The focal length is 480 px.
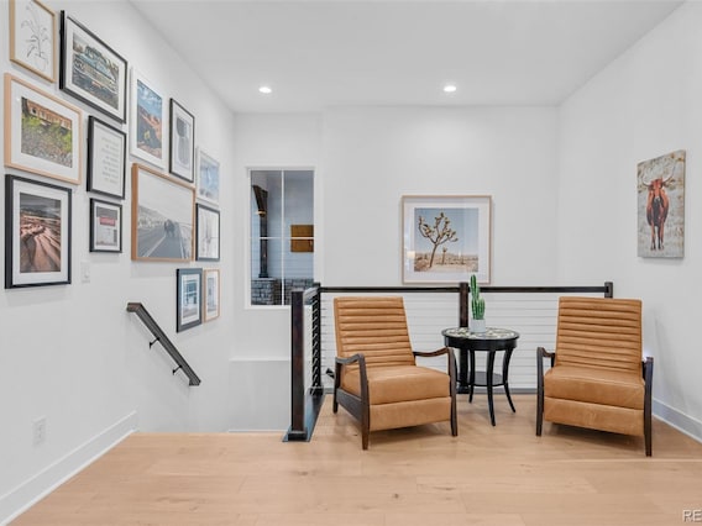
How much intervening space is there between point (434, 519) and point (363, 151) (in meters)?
4.01

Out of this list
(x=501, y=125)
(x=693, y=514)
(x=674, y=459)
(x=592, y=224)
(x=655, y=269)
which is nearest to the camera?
(x=693, y=514)

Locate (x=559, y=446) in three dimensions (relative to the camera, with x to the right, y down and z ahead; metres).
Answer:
(1.33, 1.17, 2.99)

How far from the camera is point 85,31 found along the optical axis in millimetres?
2748

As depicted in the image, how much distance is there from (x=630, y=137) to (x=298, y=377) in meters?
3.24

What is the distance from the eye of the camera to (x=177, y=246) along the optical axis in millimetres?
3943

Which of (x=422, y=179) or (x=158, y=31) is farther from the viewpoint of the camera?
(x=422, y=179)

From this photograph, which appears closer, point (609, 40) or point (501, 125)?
point (609, 40)

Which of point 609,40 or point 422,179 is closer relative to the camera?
point 609,40

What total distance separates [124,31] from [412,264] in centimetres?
342

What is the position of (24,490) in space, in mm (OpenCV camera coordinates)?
(-1540, 1075, 2302)

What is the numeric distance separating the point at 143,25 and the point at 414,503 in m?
3.60

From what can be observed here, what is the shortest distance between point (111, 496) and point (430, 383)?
75.5 inches

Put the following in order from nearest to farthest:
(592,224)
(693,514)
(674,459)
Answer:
1. (693,514)
2. (674,459)
3. (592,224)

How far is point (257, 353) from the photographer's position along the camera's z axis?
5.67 metres

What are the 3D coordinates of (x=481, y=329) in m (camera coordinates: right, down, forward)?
(1.03, 0.52, 3.72)

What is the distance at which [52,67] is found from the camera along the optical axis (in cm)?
250

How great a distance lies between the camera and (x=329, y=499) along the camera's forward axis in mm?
2349

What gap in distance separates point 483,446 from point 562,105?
3.90 m

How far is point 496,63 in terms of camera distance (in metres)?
4.12

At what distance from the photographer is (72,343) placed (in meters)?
2.66

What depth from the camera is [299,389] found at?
3170 mm

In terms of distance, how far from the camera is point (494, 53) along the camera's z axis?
3926 mm
